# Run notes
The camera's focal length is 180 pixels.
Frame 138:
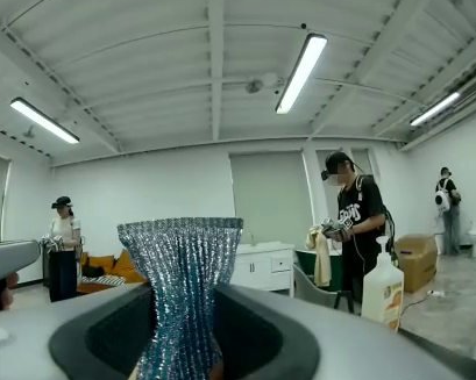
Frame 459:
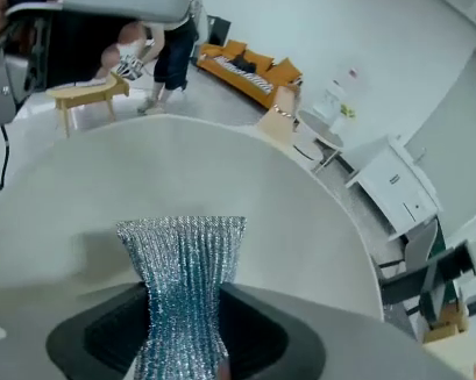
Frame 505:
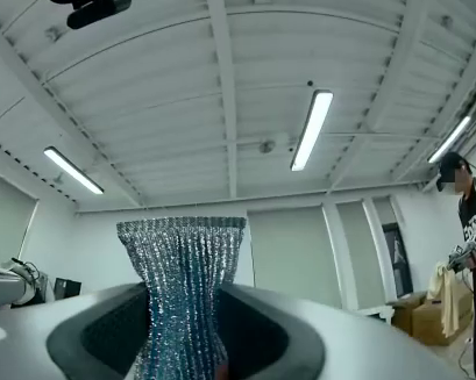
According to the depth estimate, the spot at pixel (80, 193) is 2.63 meters from the camera.
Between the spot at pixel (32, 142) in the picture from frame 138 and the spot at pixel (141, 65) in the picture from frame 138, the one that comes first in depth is the spot at pixel (141, 65) in the picture from frame 138.
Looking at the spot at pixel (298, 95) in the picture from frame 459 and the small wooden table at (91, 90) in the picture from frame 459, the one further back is the spot at pixel (298, 95) in the picture from frame 459.
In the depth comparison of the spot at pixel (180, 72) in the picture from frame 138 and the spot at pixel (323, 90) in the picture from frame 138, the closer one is the spot at pixel (180, 72) in the picture from frame 138.
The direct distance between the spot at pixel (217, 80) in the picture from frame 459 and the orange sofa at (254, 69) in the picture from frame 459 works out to 0.67 meters.
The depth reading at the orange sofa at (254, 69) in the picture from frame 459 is 2.48 meters.
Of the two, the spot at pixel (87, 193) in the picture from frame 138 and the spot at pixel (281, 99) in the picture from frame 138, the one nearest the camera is the spot at pixel (281, 99) in the picture from frame 138.
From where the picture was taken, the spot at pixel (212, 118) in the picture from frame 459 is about 1.93 meters away.
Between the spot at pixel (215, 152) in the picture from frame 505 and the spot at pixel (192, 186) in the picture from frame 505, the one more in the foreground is the spot at pixel (215, 152) in the picture from frame 505.
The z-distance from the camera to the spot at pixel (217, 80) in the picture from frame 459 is 2.79 meters.
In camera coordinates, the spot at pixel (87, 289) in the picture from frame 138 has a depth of 1.72 meters.
